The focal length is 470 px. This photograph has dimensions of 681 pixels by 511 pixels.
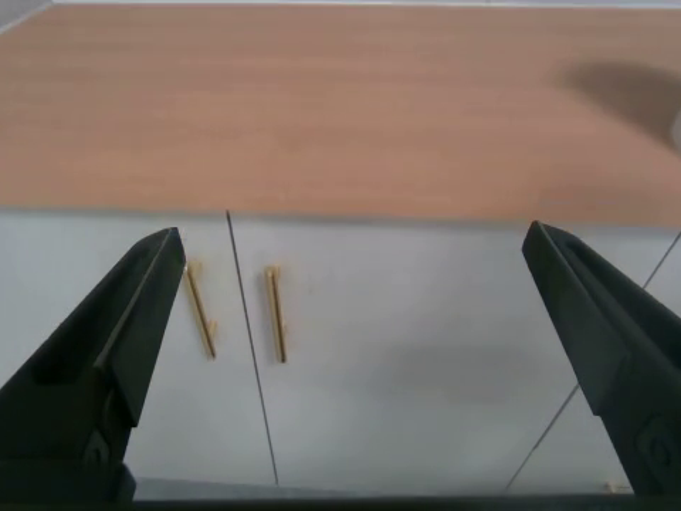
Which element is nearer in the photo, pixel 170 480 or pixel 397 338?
pixel 397 338

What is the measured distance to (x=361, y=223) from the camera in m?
0.405

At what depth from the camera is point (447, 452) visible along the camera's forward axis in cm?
78.4

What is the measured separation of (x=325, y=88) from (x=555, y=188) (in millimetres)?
288

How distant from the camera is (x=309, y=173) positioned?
408 millimetres

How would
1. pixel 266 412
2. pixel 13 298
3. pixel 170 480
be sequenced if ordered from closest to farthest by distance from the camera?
pixel 13 298 → pixel 266 412 → pixel 170 480

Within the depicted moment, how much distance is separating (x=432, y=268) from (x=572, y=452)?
54.4cm

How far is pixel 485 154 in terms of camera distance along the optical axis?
17.51 inches

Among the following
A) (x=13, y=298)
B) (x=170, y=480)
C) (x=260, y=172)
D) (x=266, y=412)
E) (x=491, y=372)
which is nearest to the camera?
(x=260, y=172)

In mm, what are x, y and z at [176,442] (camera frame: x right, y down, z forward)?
(-288, 328, 794)

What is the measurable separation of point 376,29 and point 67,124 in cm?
49.2

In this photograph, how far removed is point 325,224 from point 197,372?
323mm

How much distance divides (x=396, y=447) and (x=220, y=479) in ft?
1.329

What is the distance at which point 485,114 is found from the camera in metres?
0.510

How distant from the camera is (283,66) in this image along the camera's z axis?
1.988 ft

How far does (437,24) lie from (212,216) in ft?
1.887

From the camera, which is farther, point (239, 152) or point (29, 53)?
point (29, 53)

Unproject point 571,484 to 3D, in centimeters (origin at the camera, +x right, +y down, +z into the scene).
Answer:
(45.0, 44.8, 90.7)

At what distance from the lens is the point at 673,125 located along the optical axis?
47.9 cm

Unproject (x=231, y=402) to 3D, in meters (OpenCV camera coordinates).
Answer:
(-0.160, 0.216, 0.670)

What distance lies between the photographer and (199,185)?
390 millimetres

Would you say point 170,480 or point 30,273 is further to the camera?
point 170,480

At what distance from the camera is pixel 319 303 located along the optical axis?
19.30 inches
